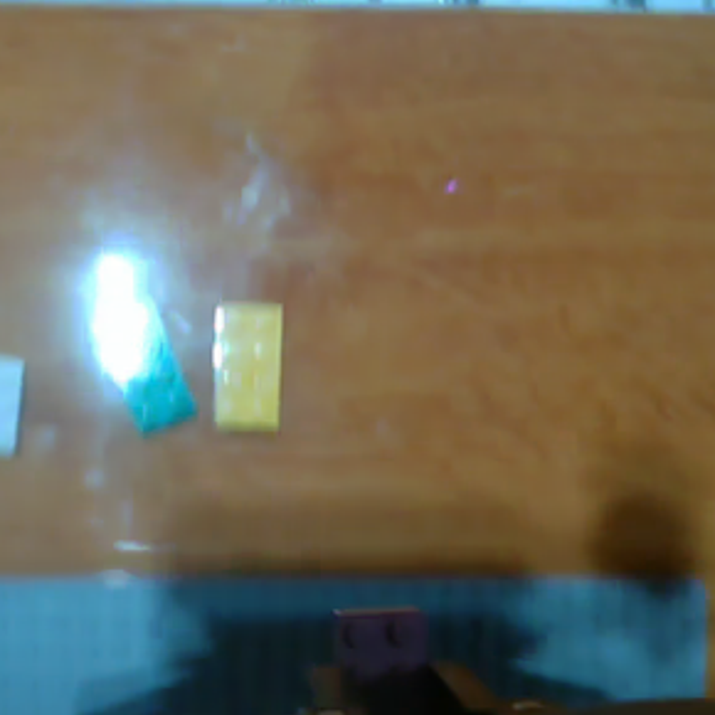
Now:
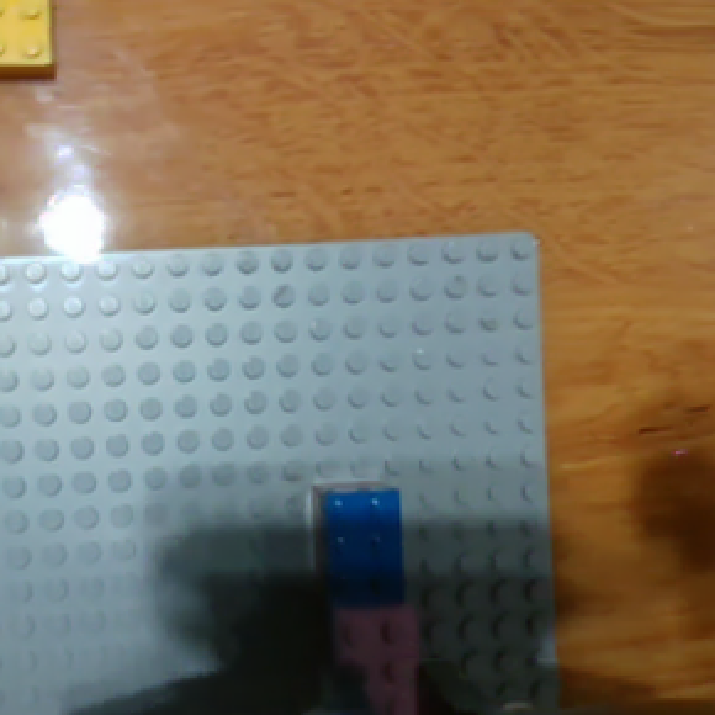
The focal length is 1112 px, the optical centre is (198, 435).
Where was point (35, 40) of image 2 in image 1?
[265, 406]
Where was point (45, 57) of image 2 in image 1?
[272, 419]
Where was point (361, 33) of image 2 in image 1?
[533, 399]
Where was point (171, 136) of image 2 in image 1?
[368, 480]
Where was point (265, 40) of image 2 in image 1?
[451, 403]
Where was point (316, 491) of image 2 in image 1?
out of view
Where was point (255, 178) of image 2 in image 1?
[437, 518]
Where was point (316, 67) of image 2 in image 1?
[494, 426]
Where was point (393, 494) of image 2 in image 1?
out of view
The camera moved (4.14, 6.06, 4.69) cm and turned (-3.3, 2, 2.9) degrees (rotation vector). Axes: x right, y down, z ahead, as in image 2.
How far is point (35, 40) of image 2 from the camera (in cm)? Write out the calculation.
In image 1: (265, 406)
Lens distortion: small
Without the rotation = (265, 406) rotated by (3.3, -2, -2.9) degrees = (223, 339)
Parallax in y = 339 − 40 = 299 px
Pixels from centre = 339 − 435 = -96 px
Depth = (focal length × move down − pixels from centre × move ahead) ÷ parallax = (1112 × 6.06 − (-96) × 4.69) ÷ 299 = (6738.72 − (-450.24)) ÷ 299 = 7188.96 ÷ 299 = 24.0 cm
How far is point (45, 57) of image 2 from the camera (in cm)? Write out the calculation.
In image 1: (272, 419)
Lens distortion: small
Without the rotation = (272, 419) rotated by (3.3, -2, -2.9) degrees = (231, 352)
Parallax in y = 352 − 57 = 295 px
Pixels from centre = 352 − 435 = -83 px
Depth = (focal length × move down − pixels from centre × move ahead) ÷ parallax = (1112 × 6.06 − (-83) × 4.69) ÷ 295 = (6738.72 − (-389.27)) ÷ 295 = 7127.99 ÷ 295 = 24.2 cm
